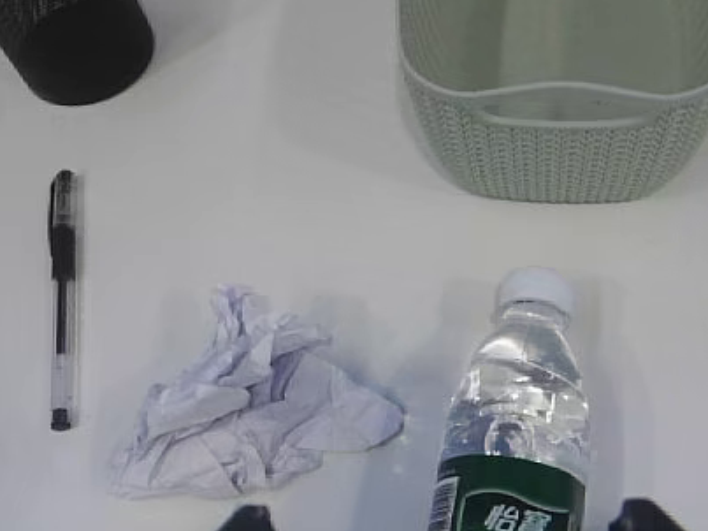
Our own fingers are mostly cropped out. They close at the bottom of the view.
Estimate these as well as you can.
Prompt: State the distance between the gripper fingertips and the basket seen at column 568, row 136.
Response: Distance from the fingertips to the basket seen at column 568, row 136: 284 millimeters.

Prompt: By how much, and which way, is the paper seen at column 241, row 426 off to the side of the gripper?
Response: The off-center distance of the paper seen at column 241, row 426 from the gripper centerline is 81 millimeters left.

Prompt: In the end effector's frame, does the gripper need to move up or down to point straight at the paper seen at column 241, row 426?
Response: For pointing at the paper seen at column 241, row 426, the required vertical shift in the end effector's frame is down.

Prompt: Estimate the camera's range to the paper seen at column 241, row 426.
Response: Seen from the camera, the paper seen at column 241, row 426 lies at a depth of 372 millimeters.

